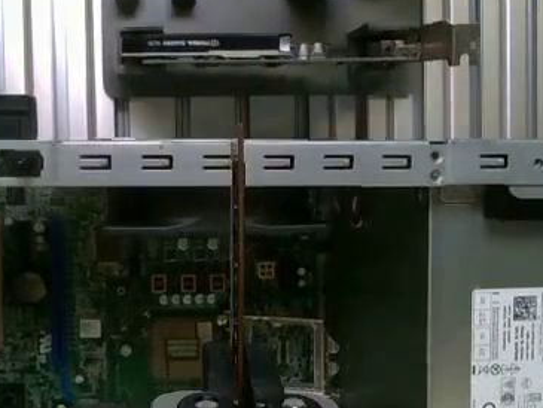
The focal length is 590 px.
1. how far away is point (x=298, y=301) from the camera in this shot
38.4 cm.
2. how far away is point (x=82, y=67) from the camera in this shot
36.1 cm.
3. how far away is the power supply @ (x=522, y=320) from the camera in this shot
25.7 cm.
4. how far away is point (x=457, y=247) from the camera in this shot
24.9 cm.
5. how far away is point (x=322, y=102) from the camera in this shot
39.2 cm.
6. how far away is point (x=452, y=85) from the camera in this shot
40.8 cm.
